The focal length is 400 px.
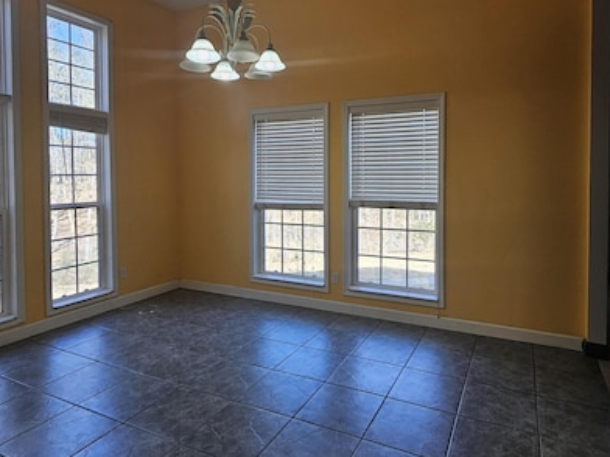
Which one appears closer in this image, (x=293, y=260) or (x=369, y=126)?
(x=369, y=126)

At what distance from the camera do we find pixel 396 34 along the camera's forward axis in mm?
3510

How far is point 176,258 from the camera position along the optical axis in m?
5.25

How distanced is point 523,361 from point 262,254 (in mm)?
2853

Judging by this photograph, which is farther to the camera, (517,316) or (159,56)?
(159,56)

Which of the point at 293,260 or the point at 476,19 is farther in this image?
the point at 293,260

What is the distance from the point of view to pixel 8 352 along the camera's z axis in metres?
3.54

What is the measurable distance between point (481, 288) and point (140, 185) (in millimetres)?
3816

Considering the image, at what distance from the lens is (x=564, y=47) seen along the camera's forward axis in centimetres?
284

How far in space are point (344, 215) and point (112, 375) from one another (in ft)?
7.61

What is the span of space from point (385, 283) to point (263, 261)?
1486 millimetres

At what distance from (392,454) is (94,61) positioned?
4.46m

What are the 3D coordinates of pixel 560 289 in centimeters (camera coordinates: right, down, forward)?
(209, 49, 312)

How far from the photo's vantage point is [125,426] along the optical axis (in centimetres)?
245

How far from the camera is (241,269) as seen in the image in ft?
15.8

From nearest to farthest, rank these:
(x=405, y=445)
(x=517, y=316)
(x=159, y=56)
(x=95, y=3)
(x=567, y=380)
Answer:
(x=405, y=445), (x=567, y=380), (x=517, y=316), (x=95, y=3), (x=159, y=56)

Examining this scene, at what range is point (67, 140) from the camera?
158 inches

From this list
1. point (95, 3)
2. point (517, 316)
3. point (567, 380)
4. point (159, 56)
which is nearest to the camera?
point (567, 380)

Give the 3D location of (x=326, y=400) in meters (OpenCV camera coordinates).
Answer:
(0.15, 1.06, 2.63)

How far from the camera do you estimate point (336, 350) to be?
10.9 ft

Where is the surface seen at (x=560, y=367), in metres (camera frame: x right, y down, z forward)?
(1.89, 1.00, 2.87)

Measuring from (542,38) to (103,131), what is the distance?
427 centimetres

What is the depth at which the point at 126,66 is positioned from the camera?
437cm
